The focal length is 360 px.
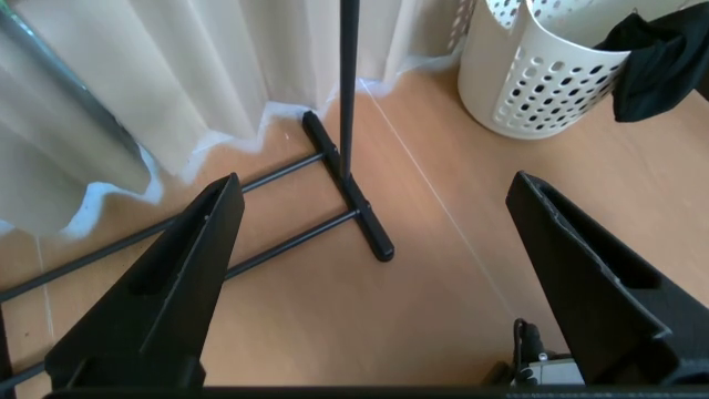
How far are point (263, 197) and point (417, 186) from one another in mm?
360

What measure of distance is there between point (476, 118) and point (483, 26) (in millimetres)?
244

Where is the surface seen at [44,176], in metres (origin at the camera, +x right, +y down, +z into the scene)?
(-0.587, -0.043, 0.696)

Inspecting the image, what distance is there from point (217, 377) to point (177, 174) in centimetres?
46.2

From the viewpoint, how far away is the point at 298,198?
0.84 m

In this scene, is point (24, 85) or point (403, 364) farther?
point (403, 364)

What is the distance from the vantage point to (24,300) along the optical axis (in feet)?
2.43

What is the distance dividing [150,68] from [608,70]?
81.3 cm

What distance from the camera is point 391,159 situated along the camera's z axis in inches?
34.99

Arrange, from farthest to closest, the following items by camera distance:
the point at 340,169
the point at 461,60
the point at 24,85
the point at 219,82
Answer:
the point at 461,60 > the point at 340,169 > the point at 219,82 > the point at 24,85

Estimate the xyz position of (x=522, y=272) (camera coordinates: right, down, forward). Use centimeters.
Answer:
(37.5, 15.9, 78.4)

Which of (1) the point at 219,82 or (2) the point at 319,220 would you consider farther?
(2) the point at 319,220

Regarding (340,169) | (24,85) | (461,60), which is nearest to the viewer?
(24,85)

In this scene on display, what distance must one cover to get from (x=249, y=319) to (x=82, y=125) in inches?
17.95

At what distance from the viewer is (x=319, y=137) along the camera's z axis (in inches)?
34.42

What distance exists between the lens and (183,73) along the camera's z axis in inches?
26.54

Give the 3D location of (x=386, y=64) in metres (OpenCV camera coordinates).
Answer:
(0.087, -0.324, 0.877)

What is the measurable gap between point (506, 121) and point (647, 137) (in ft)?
1.36

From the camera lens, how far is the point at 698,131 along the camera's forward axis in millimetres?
945

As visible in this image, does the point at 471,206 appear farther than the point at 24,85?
Yes

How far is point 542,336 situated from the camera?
72.8cm

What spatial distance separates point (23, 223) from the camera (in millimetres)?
706

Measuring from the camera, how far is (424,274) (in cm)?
77.7
